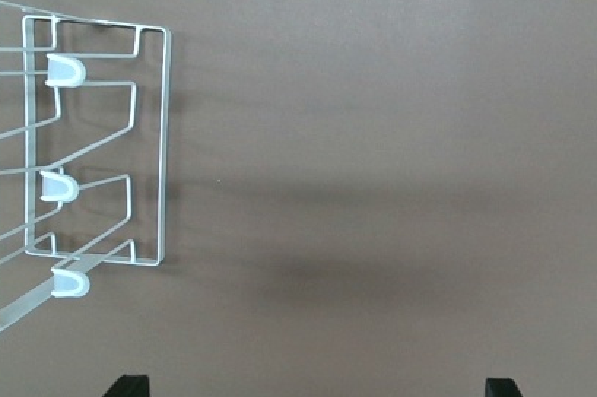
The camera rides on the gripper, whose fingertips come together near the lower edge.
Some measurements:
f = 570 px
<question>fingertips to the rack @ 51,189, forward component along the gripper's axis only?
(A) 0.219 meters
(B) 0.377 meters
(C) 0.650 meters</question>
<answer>(A)</answer>
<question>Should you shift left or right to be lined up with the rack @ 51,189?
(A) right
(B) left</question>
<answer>(B)</answer>
